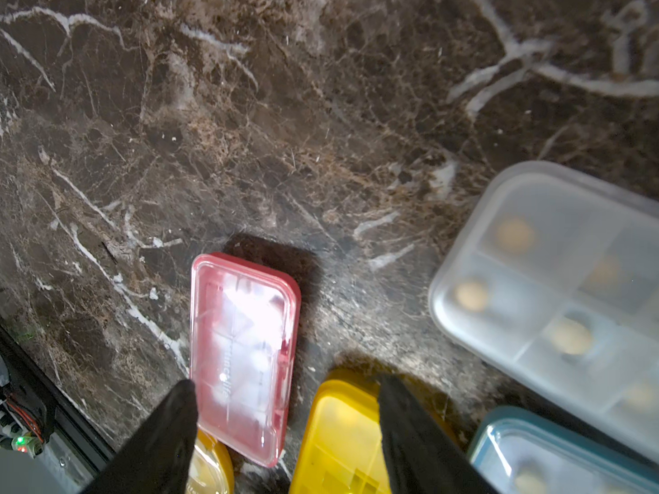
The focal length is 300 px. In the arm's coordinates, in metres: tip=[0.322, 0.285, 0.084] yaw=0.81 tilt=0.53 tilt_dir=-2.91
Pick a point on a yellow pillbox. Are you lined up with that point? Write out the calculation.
Yellow pillbox: pixel (343, 441)
Spot straight below the gripper: (350, 300)
Error right in the image ≈ 0.004 m
Error up in the image ≈ -0.062 m
Image right, in the arm's axes = (cos(yaw), sin(yaw)) = (cos(0.81), sin(0.81)) = (0.689, 0.724)
Image up, in the arm's axes = (-sin(yaw), cos(yaw)) = (-0.724, 0.689)
Move = error right · image right + error up · image up = 0.004 · (0.689, 0.724) + (-0.062) · (-0.724, 0.689) = (0.048, -0.040) m
Target = tip + move = (0.322, 0.285) + (0.048, -0.040) = (0.370, 0.245) m
Length of the move = √(0.048² + (-0.040)²) = 0.062 m
Lined up (within 0.02 m)? 0.062 ≥ 0.02, so no
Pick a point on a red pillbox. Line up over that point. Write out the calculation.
Red pillbox: pixel (245, 351)
Spot straight below the gripper: (350, 300)
Error right in the image ≈ -0.051 m
Error up in the image ≈ -0.029 m
Image right, in the arm's axes = (cos(yaw), sin(yaw)) = (cos(0.81), sin(0.81)) = (0.689, 0.724)
Image up, in the arm's axes = (-sin(yaw), cos(yaw)) = (-0.724, 0.689)
Move = error right · image right + error up · image up = -0.051 · (0.689, 0.724) + (-0.029) · (-0.724, 0.689) = (-0.014, -0.057) m
Target = tip + move = (0.322, 0.285) + (-0.014, -0.057) = (0.308, 0.228) m
Length of the move = √((-0.014)² + (-0.057)²) = 0.059 m
Lined up already (within 0.02 m)? 0.059 ≥ 0.02, so no
